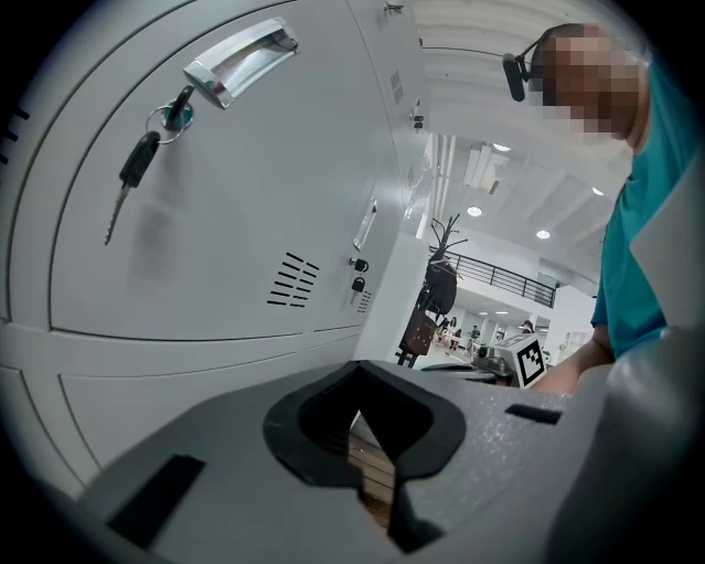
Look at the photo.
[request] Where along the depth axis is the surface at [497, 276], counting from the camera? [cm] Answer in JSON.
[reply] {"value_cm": 464}
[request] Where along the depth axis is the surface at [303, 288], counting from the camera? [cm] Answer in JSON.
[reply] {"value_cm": 21}
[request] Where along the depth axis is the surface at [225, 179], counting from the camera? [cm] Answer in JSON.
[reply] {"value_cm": 9}
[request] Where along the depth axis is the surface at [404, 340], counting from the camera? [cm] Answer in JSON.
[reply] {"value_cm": 116}
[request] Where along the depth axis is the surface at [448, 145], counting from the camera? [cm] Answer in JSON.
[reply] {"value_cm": 273}
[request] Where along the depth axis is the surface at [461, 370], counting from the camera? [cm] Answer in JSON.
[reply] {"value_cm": 21}
